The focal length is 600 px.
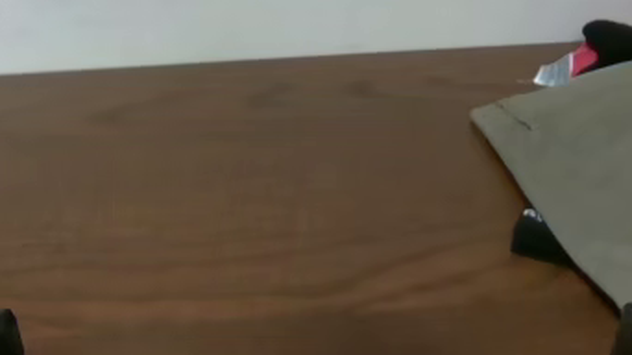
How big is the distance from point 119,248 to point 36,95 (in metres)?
0.259

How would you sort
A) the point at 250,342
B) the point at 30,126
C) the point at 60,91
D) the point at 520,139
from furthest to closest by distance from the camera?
the point at 60,91
the point at 30,126
the point at 520,139
the point at 250,342

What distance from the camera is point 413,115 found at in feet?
1.675

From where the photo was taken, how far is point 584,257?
340mm

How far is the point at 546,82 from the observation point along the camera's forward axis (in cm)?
54.7

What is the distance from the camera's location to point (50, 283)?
0.351m

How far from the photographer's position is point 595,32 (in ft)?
1.914

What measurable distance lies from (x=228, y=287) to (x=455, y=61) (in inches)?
14.40

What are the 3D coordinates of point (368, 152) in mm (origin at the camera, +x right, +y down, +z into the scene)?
(41, -20, 463)

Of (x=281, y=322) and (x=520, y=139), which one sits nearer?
(x=281, y=322)

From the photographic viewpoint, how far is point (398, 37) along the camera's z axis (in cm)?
60.3

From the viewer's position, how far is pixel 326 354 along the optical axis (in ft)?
1.008

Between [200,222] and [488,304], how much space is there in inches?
7.29

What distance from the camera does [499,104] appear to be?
1.628 ft

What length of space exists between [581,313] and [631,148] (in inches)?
5.78

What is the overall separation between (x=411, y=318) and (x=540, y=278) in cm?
8.3

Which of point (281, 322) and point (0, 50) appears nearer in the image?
point (281, 322)

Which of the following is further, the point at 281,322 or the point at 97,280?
the point at 97,280

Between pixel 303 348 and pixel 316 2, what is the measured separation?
0.367 meters

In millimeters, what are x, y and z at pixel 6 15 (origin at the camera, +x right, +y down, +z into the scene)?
(-294, -154, 555)

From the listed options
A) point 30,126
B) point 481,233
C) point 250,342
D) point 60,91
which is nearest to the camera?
point 250,342

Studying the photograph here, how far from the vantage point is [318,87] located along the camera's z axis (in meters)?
0.559

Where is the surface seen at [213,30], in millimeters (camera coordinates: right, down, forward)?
(-100, -144, 579)
